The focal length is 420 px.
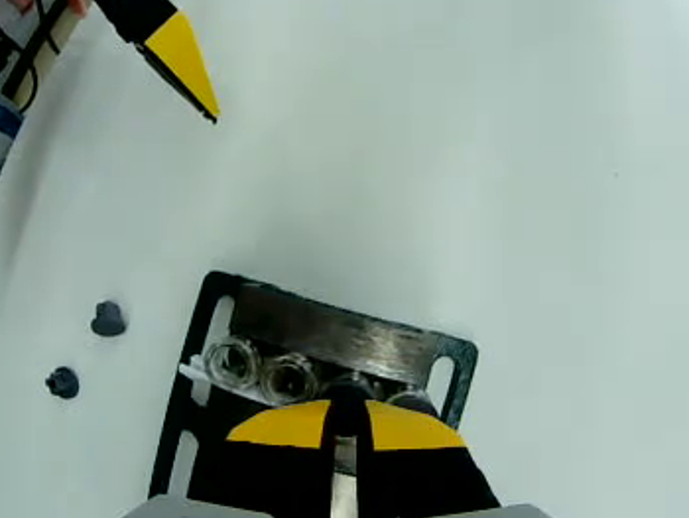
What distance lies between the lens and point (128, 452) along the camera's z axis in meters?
0.190

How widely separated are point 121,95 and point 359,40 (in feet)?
0.510

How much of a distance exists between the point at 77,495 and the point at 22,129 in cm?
24.6

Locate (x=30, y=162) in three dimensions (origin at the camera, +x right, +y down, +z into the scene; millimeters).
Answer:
(-211, -57, 216)

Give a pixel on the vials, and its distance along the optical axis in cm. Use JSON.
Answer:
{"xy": [254, 369], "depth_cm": 15.0}

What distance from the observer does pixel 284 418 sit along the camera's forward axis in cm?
9.5

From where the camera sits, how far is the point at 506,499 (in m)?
0.186

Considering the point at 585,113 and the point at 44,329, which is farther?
the point at 585,113

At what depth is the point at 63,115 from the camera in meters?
0.221

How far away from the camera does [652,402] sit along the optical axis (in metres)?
0.192

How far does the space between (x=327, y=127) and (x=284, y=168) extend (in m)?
0.033

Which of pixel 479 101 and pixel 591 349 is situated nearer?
pixel 591 349

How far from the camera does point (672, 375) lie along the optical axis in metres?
0.194

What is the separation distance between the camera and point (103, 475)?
0.615 ft

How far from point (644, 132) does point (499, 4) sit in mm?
134

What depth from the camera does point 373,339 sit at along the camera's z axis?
159 millimetres

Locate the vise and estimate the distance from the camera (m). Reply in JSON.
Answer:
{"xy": [422, 345], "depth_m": 0.159}

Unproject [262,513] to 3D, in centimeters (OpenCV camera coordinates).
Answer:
(-1.3, 4.3, 6.0)
